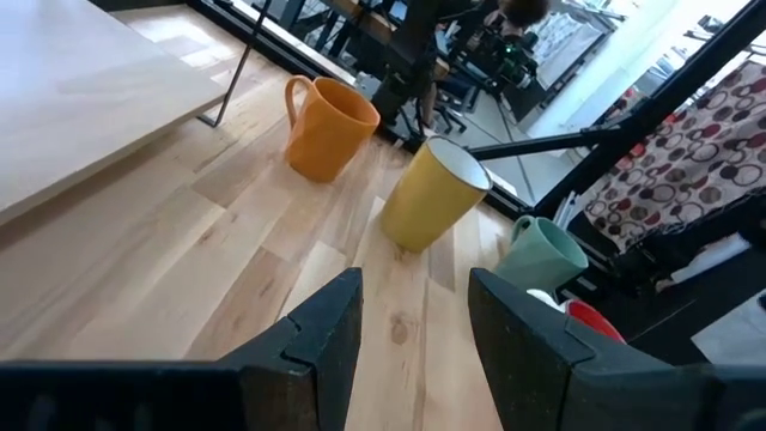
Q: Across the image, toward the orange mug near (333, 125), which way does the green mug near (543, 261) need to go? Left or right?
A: left
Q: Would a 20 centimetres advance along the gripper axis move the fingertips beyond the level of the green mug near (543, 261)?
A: no
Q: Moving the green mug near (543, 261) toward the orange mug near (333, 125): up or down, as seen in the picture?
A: up
